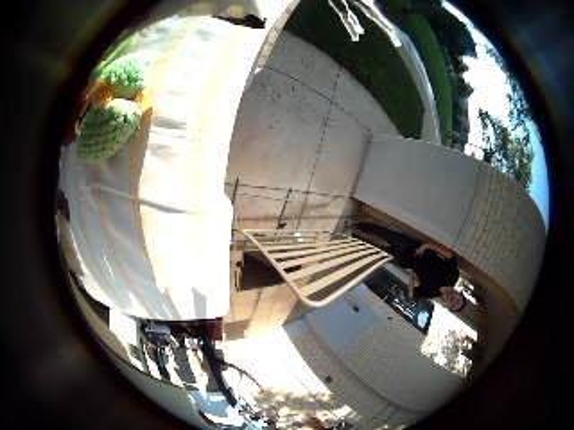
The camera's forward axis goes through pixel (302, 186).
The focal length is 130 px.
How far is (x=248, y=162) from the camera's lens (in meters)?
0.817

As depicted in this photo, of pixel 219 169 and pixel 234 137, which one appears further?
pixel 234 137

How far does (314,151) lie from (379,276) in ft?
17.569

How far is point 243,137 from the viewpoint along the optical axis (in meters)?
0.741

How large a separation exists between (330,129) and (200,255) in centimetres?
119.0

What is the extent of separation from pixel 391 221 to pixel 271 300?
5.888 feet

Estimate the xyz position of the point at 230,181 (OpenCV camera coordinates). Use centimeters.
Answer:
(-44.1, -10.8, 80.2)

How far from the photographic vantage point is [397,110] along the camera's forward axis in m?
1.468

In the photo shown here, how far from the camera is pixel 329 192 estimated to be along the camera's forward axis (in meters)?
1.305

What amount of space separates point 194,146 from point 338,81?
132.8cm

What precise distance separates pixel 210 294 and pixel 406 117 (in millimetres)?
2888

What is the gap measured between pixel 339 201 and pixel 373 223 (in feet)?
1.673

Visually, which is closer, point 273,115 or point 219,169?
point 219,169

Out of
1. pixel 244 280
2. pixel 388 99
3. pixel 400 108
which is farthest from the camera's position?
pixel 400 108

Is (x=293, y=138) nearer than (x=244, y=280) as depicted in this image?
No

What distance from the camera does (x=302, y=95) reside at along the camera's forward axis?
32.21 inches

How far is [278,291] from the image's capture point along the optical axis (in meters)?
1.526

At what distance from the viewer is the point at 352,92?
1009 millimetres

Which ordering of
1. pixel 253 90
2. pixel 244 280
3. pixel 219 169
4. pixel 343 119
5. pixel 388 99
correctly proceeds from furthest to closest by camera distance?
pixel 388 99 → pixel 343 119 → pixel 253 90 → pixel 244 280 → pixel 219 169

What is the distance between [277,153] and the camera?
2.937 ft

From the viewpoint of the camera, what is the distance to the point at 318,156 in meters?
1.085

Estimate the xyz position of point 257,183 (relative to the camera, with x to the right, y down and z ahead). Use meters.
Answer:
(-0.290, -0.103, 0.904)

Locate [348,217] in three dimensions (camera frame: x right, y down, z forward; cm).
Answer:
(63.4, 24.4, 166.2)
